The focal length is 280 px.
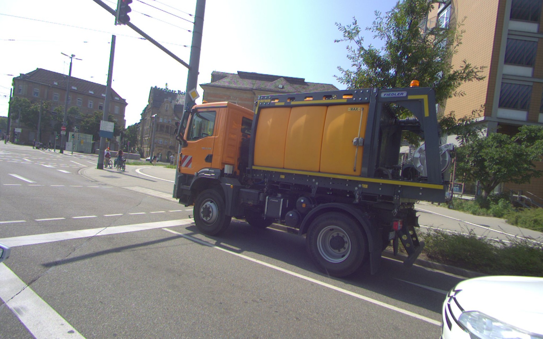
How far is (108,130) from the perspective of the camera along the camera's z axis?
22.6 meters

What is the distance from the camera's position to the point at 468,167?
864 inches

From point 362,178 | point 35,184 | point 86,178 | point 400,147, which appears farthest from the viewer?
point 86,178

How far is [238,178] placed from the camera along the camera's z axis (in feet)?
21.4

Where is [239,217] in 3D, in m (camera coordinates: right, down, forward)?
(-0.79, 0.90, 6.57)

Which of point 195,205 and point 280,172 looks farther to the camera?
point 195,205

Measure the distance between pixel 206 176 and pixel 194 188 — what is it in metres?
0.63

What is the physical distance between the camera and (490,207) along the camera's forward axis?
21695 millimetres

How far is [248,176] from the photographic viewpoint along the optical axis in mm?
7077

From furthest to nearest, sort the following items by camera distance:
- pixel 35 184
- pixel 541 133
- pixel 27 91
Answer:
1. pixel 27 91
2. pixel 541 133
3. pixel 35 184

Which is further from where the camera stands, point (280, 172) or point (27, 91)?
point (27, 91)

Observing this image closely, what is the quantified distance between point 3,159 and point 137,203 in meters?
17.7

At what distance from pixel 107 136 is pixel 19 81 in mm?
70718

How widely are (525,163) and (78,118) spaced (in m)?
88.6

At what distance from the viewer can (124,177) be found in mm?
18053

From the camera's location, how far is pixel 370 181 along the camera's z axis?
14.5 ft

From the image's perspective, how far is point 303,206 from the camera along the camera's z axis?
5067 millimetres

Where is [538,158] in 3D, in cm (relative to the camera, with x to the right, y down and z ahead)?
(1741, -116, 1827)

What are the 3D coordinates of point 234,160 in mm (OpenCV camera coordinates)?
(-912, -378, 6622)

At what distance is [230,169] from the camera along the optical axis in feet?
20.6

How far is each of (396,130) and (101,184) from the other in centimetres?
1374

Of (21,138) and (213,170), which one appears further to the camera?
(21,138)

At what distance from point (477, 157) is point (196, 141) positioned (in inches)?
916
